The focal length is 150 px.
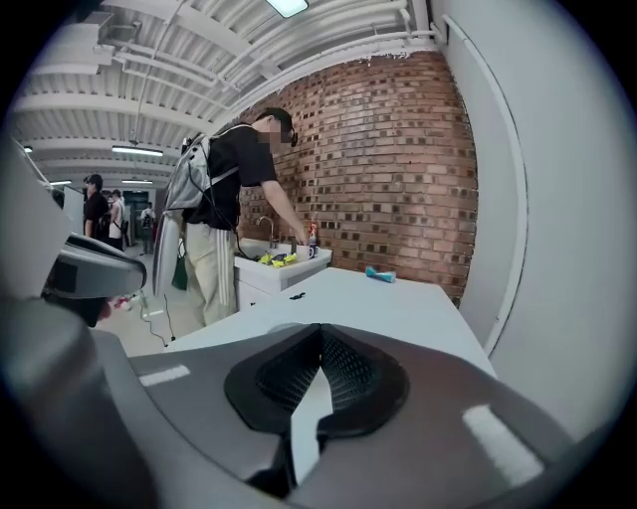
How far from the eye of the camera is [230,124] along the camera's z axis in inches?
60.17

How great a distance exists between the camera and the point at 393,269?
0.823 metres

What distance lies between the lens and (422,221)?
0.719 m

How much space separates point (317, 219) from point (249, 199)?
82.5cm

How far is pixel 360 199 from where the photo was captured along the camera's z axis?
0.871m

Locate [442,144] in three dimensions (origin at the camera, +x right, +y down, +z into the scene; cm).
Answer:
(68.1, -60.0, 59.5)

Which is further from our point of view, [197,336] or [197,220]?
[197,220]

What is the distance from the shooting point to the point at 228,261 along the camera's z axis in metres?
0.746

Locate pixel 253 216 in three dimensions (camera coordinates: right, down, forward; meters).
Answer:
(-0.652, -0.345, 1.368)

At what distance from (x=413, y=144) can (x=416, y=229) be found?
497 millimetres

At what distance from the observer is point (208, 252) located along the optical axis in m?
0.701

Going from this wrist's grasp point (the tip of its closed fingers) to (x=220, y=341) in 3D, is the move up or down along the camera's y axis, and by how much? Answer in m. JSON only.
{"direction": "down", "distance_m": 0.125}

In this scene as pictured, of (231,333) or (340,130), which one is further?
(340,130)

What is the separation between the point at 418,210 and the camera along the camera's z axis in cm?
72.2

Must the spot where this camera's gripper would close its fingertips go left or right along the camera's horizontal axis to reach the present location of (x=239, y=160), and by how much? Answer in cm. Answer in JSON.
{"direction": "left", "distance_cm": 38.8}

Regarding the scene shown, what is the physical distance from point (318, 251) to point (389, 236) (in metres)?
0.460

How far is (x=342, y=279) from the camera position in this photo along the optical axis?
666 mm

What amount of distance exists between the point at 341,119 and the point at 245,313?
1246 mm

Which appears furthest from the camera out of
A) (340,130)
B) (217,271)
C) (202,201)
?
(340,130)

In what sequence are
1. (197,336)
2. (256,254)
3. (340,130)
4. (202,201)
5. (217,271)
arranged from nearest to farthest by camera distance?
(197,336) < (202,201) < (217,271) < (340,130) < (256,254)

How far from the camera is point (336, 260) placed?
3.258 ft

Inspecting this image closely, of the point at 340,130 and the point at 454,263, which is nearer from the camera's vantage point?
the point at 454,263

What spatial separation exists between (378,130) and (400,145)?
176 mm

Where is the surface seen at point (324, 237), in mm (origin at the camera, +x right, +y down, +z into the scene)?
(30, -100, 1018)

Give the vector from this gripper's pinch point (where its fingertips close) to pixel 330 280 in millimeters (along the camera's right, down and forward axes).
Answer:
(51, 73, 534)

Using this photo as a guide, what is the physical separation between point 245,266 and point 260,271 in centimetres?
11.7

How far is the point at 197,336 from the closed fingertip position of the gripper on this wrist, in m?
0.303
